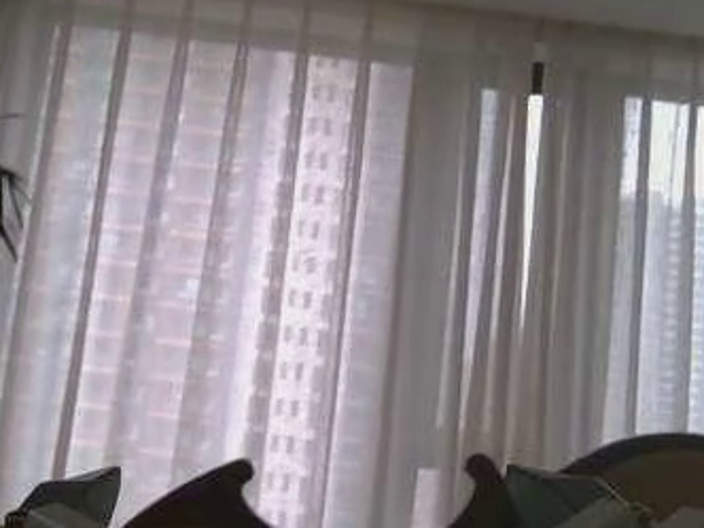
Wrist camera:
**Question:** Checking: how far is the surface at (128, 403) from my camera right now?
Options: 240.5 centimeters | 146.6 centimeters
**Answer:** 240.5 centimeters

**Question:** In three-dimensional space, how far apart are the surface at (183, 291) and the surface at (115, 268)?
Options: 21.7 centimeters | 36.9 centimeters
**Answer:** 21.7 centimeters

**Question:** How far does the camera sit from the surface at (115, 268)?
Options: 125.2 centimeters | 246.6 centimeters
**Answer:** 246.6 centimeters

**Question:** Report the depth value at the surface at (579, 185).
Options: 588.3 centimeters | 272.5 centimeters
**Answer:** 272.5 centimeters

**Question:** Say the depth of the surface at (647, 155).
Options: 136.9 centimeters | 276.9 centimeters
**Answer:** 276.9 centimeters

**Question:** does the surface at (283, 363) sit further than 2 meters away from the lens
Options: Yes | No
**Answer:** Yes

